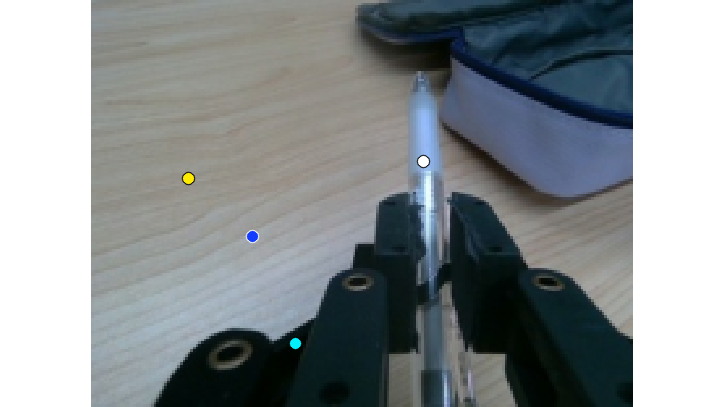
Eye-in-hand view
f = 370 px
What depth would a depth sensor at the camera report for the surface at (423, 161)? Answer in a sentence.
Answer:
That's 0.123 m.
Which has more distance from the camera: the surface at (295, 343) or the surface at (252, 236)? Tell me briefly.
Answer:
Probably the surface at (252, 236).
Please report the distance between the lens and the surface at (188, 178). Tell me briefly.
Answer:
Depth: 0.176 m.
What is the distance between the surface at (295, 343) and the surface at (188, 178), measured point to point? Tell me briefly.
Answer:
0.133 m
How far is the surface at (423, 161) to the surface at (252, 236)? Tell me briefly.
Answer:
Looks like 0.079 m.
